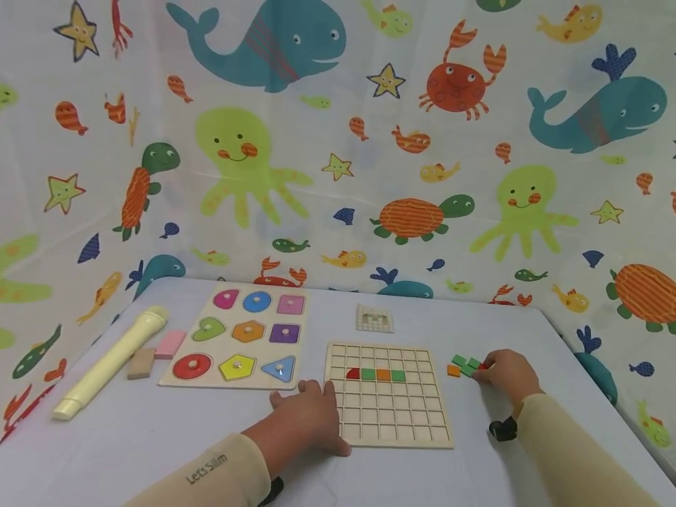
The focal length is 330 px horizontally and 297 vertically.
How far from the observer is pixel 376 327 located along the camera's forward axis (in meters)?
0.760

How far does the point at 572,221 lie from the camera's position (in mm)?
698

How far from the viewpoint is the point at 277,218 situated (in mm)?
758

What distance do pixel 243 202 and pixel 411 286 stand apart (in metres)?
0.463

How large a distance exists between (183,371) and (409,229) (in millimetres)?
536

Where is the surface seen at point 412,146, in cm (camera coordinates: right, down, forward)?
(14.7, -23.4, 63.6)

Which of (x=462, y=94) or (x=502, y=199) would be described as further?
(x=502, y=199)

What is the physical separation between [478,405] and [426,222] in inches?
16.83

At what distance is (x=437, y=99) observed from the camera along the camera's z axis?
58.5 centimetres

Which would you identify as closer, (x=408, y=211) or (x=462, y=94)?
(x=462, y=94)

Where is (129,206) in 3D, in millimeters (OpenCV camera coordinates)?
(-351, -88, 618)

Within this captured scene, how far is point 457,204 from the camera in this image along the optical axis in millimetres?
706

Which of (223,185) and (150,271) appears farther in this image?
(150,271)

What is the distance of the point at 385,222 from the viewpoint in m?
0.737

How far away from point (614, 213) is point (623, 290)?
0.191 meters

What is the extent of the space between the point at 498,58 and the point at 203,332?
30.89 inches

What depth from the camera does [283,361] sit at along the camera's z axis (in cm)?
64.4

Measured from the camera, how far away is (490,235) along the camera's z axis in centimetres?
75.1

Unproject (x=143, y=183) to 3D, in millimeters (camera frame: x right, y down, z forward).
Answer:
(-360, -146, 673)

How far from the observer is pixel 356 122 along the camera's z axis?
61.9 cm

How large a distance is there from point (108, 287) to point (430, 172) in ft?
2.109
